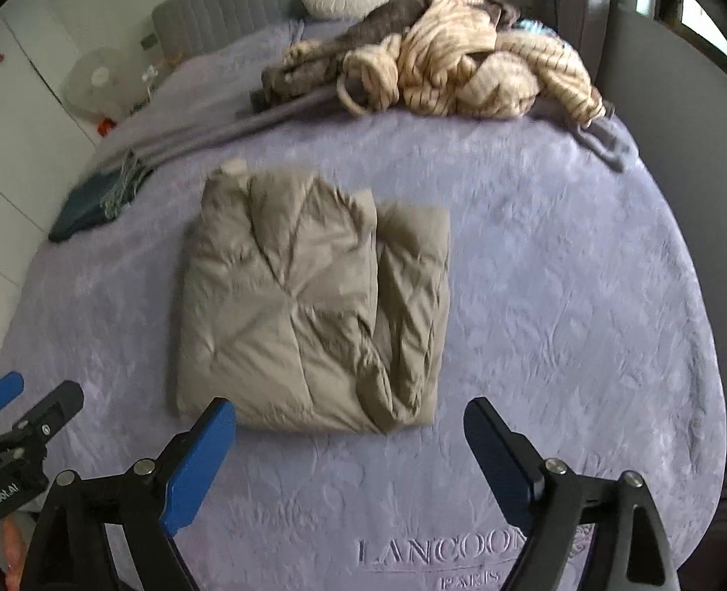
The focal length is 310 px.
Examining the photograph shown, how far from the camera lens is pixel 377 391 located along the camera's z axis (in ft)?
0.77

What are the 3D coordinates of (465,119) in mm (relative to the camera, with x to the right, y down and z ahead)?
(201, -345, 523)

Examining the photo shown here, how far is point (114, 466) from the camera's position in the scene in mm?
295

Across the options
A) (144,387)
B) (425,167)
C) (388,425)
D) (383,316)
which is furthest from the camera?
(425,167)

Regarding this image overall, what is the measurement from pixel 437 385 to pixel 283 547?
23.6 cm

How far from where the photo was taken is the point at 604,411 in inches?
9.85

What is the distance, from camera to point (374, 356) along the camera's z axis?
0.25 metres

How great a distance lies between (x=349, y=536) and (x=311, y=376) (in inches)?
6.48

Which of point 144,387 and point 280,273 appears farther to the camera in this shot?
point 144,387

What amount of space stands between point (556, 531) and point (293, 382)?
22.5 cm

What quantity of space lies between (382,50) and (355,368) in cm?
52.7

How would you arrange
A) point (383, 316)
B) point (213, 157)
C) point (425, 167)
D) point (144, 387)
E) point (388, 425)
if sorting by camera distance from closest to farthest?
point (388, 425) < point (383, 316) < point (144, 387) < point (425, 167) < point (213, 157)

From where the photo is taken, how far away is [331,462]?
273 mm

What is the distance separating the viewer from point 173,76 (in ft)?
3.37

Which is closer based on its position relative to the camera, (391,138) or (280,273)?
(280,273)

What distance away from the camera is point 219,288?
28.8cm

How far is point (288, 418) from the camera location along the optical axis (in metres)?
0.24

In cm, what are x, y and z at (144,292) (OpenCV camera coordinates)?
(-35.7, -1.1, 42.5)

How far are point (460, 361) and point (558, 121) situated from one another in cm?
54.8

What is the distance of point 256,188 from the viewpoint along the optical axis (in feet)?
1.03

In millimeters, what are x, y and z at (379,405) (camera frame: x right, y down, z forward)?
(13, 84, 230)

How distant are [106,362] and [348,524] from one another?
0.44 meters

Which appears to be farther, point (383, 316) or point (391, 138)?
point (391, 138)
